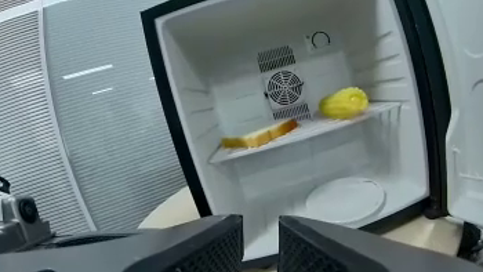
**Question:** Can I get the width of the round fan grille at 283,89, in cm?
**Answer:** 8.2 cm.

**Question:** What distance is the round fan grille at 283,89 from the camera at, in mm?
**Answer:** 489 mm.

